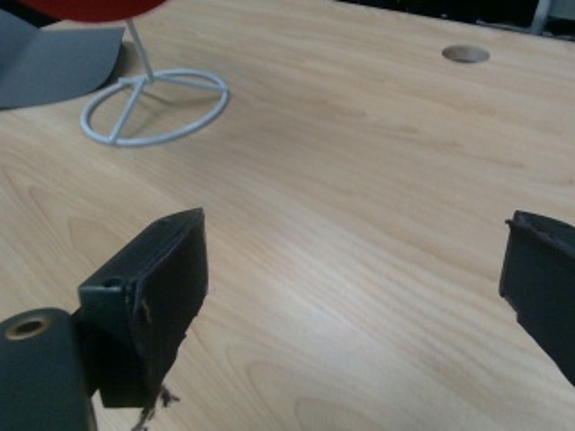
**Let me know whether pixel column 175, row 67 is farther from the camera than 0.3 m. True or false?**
True.

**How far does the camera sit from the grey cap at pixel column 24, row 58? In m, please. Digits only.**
0.420

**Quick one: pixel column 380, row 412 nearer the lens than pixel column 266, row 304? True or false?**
True.

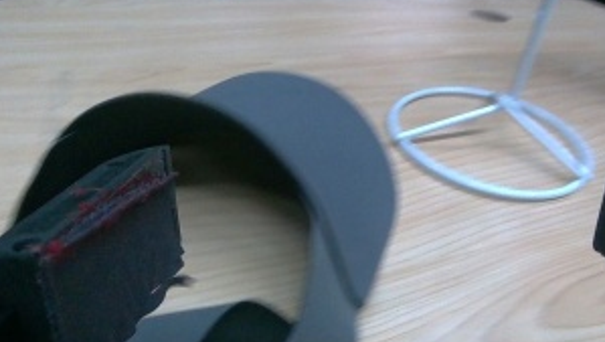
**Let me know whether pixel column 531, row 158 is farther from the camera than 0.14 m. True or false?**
True.

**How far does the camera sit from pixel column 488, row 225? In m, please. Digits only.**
0.227

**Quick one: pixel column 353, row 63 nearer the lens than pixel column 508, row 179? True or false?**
False.

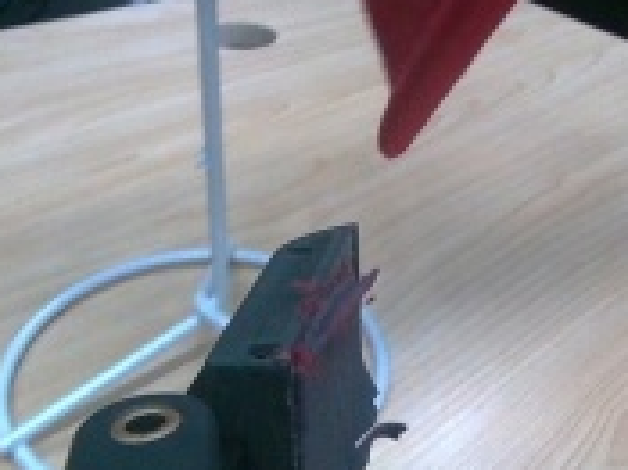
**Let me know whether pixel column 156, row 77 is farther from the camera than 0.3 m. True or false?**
True.

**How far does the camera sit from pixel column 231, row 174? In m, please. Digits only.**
0.415

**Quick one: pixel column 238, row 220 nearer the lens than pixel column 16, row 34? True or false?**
True.

